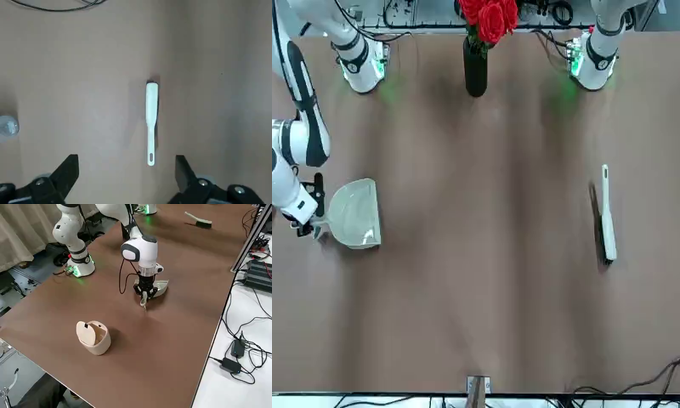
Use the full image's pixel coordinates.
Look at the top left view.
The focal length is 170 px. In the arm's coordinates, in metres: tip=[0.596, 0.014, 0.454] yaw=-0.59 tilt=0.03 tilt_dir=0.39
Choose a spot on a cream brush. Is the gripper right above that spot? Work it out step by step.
Cream brush: at (152, 110)
Going straight down, the gripper lands at: (134, 105)
Gap right in the picture ≈ 0.059 m
Gap up in the picture ≈ -0.011 m
Picture right, in the arm's axes = (cos(yaw), sin(yaw)) = (cos(-0.59), sin(-0.59)) = (0.831, -0.556)
Picture up, in the arm's axes = (-sin(yaw), cos(yaw)) = (0.556, 0.831)
Move = gap right × picture right + gap up × picture up = 0.059 × (0.831, -0.556) + (-0.011) × (0.556, 0.831) = (0.043, -0.042) m
Goal = tip + move = (0.596, 0.014) + (0.043, -0.042) = (0.639, -0.028) m
Length of the move = √(0.043² + (-0.042)²) = 0.060 m
Lined up (within 0.02 m)? 0.060 ≥ 0.02, so no
